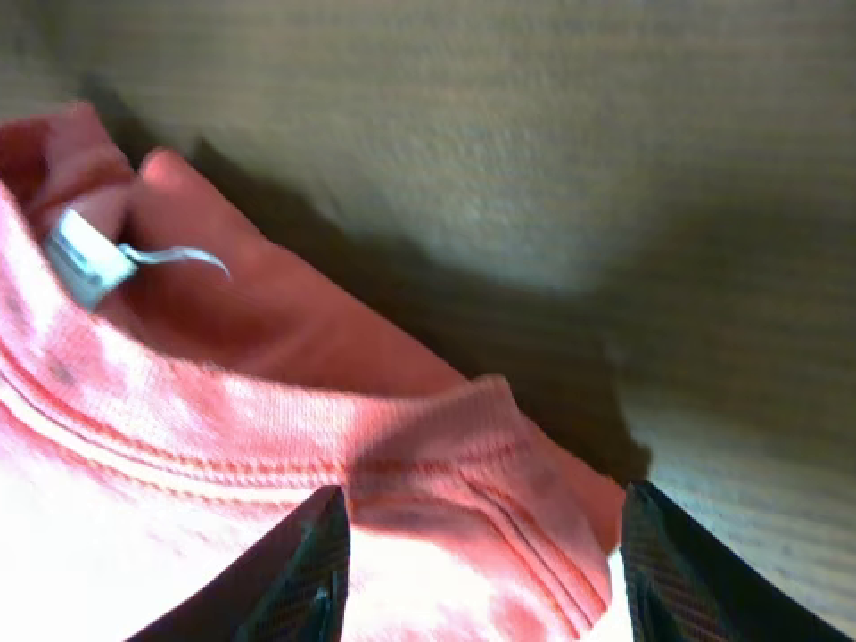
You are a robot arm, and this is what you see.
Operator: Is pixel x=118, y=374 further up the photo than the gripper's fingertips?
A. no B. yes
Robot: B.
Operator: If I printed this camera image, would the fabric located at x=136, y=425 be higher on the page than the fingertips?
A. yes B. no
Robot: A.
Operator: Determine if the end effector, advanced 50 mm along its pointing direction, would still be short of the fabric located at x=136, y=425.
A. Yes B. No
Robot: B.
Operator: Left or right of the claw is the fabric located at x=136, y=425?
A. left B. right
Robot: A.
